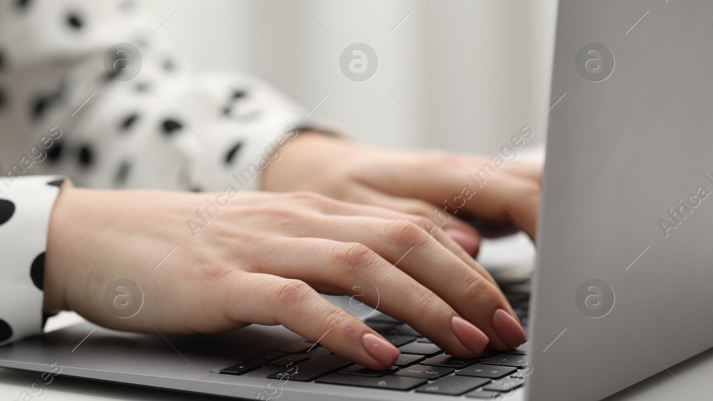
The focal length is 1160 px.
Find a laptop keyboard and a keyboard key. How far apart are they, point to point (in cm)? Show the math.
Laptop keyboard: at (406, 369), depth ≈ 41.6 cm
Keyboard key: at (373, 381), depth ≈ 40.3 cm
Offset across the image ≈ 1.3 cm
Depth offset = 41.6 − 40.3 = 1.3 cm
Distance = √(offset across the image² + depth offset²) = √(1.3² + 1.3²) = 1.8 cm
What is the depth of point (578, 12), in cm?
35.5
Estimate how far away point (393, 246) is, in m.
0.469
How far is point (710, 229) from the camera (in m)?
0.441
